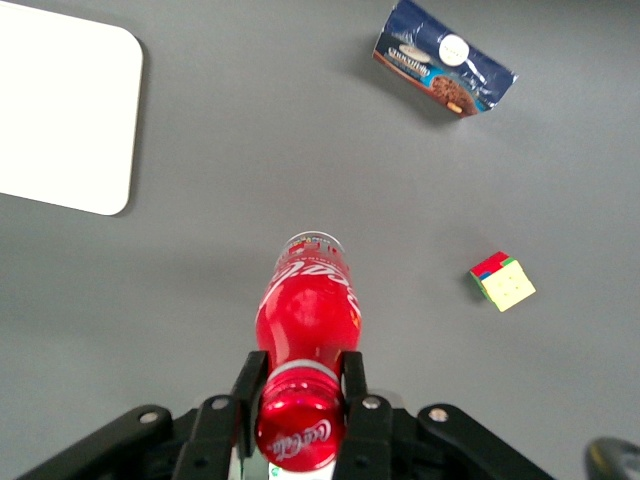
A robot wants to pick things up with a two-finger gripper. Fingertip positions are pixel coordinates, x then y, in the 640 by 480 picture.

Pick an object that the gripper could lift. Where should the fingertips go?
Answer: [[473, 295], [524, 263]]

